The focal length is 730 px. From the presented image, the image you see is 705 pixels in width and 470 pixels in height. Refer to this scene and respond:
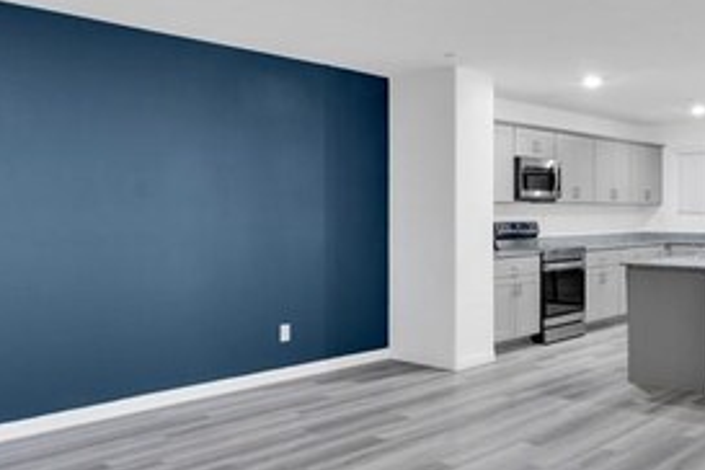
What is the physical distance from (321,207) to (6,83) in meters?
2.45

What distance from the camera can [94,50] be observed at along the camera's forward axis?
15.8ft

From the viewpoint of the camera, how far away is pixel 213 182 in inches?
213

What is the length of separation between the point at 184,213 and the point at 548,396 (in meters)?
2.86

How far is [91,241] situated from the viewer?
4.83 m

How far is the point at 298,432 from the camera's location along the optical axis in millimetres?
4432

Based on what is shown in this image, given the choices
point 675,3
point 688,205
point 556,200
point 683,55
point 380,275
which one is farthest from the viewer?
point 688,205

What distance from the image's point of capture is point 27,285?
4.58 meters

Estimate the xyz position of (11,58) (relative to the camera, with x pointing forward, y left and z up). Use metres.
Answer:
(4.50, 1.98, 1.05)

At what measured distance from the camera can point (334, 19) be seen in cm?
458

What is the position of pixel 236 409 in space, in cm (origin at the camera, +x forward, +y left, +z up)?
(501, 75, -115)

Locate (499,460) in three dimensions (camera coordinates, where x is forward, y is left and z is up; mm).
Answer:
(3806, -784, -1180)

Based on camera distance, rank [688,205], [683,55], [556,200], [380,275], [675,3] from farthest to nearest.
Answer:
[688,205]
[556,200]
[380,275]
[683,55]
[675,3]

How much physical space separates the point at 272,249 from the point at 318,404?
1302 millimetres

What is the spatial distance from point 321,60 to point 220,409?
2.78 metres

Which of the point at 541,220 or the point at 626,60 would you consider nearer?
the point at 626,60

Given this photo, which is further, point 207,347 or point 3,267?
point 207,347

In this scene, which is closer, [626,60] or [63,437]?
[63,437]

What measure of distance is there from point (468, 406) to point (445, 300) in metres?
1.35

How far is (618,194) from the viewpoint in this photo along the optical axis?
28.5 feet

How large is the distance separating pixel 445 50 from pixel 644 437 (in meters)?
3.01

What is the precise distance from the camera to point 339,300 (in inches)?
244

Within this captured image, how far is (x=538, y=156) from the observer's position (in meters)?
7.53
